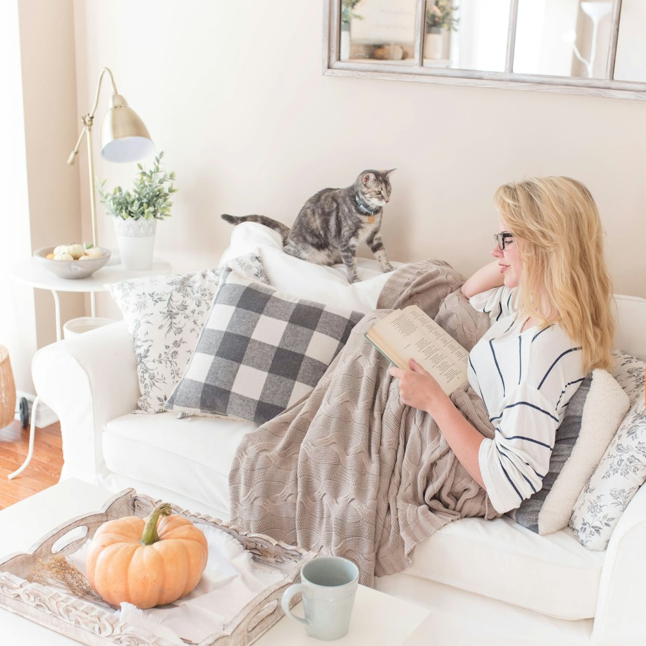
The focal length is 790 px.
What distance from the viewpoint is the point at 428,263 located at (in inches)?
87.0

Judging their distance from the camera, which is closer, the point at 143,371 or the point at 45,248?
the point at 143,371

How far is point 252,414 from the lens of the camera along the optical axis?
80.0 inches

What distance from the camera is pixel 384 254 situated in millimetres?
2432

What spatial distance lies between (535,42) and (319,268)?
87 cm

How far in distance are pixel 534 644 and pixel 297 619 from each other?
25.5 inches

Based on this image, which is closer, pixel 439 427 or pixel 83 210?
pixel 439 427

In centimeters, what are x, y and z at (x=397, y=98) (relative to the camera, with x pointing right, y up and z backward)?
(23, 69, -242)

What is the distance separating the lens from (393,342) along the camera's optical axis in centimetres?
187

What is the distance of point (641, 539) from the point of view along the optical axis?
1.46 meters

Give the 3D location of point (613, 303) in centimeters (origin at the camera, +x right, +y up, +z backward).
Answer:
(71, 5, -193)

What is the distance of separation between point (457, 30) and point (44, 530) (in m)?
1.71

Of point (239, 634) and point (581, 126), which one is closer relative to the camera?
point (239, 634)

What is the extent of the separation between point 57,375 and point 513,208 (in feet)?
4.20

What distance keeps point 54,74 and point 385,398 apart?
6.42 ft

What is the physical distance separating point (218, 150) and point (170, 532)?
1.77 meters

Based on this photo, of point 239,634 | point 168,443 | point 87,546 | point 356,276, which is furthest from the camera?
point 356,276

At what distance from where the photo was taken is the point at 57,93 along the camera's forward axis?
3.00m

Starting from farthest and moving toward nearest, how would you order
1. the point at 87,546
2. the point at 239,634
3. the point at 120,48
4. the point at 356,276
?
the point at 120,48, the point at 356,276, the point at 87,546, the point at 239,634

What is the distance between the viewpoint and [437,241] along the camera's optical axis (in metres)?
2.47

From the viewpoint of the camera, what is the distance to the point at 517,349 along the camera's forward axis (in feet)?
5.49

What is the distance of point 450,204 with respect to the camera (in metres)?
2.42

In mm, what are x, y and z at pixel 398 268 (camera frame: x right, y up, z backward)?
(222, 160, -2297)
